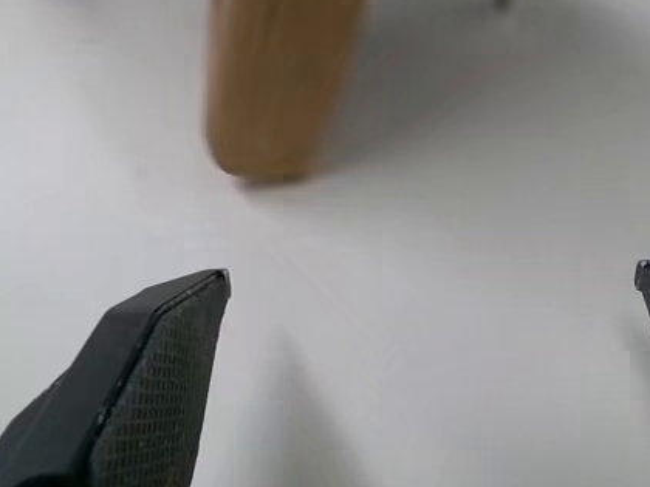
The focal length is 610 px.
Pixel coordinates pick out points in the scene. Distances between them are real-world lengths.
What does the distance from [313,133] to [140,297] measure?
7.9 centimetres

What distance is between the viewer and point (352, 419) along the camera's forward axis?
0.388 feet

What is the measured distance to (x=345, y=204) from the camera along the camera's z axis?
15.6 centimetres

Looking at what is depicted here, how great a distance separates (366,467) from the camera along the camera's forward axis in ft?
0.37

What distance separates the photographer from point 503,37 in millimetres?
187

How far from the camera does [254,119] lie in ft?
0.48

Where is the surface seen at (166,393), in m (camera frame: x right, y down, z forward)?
(-0.019, 0.018, 0.076)

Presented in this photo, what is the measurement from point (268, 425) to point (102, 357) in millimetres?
54

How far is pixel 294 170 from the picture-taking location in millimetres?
160

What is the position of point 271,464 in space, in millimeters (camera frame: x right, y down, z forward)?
(-10, 40, 114)

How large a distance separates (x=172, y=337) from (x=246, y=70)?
7.8cm

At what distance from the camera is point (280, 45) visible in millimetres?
135

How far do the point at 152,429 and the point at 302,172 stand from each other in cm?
10.1

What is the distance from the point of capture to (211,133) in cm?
15.3

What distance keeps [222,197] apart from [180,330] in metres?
0.09

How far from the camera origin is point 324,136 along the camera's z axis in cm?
15.6

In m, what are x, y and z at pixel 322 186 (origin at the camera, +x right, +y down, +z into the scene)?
(0.000, -0.015, 0.161)
